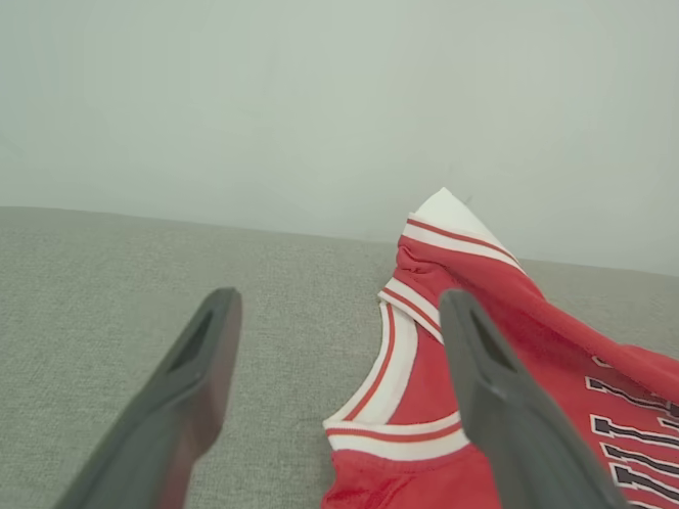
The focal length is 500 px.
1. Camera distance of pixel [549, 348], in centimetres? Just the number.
31.7
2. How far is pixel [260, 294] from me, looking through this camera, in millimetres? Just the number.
347
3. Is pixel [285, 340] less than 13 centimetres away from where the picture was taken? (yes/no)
no
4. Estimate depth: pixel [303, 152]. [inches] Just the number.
24.4
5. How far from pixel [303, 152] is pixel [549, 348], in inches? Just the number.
15.7
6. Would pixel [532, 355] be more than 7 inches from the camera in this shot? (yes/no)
yes
